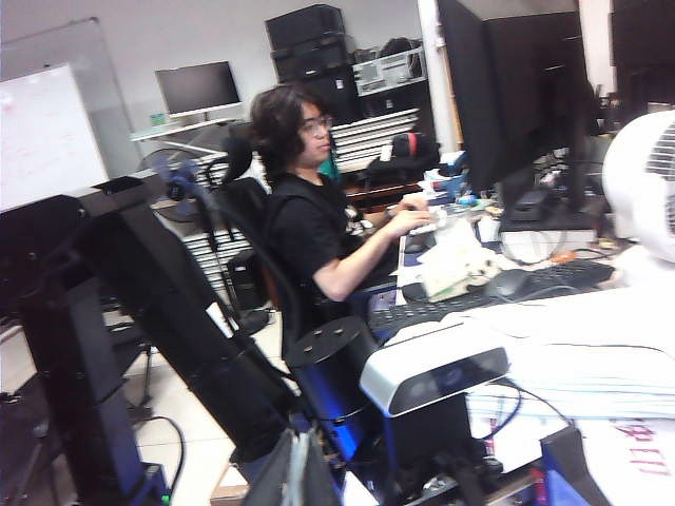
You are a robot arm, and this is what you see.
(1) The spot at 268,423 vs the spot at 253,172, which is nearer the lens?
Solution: Should be the spot at 268,423.
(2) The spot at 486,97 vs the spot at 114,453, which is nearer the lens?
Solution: Should be the spot at 114,453.
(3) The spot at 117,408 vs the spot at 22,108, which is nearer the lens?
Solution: Should be the spot at 117,408.
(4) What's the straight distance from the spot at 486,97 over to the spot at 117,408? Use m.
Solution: Somewhere around 0.779 m.
